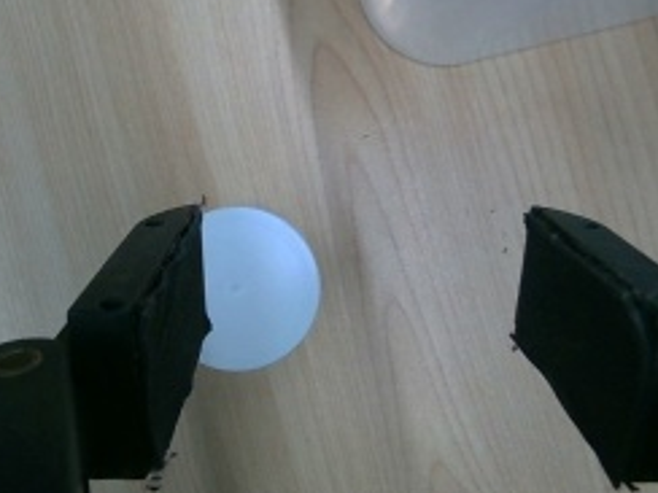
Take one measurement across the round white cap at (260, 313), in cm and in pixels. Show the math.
Actual span ≈ 5.1 cm
Edges: (259, 368), (262, 212)
Span in the image = √((262 - 259)² + (368 - 212)²) = 156 px
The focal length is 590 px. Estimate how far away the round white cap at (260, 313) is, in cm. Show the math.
Depth = focal length × actual span / span in the image = 590 × 5.1 / 156 = 19.3 cm
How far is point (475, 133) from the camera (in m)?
0.199
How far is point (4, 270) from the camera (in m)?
0.191
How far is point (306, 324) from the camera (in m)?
0.191
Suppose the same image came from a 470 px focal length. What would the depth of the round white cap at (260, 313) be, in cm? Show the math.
Depth = focal length × actual span / span in the image = 470 × 5.1 / 156 = 15.4 cm
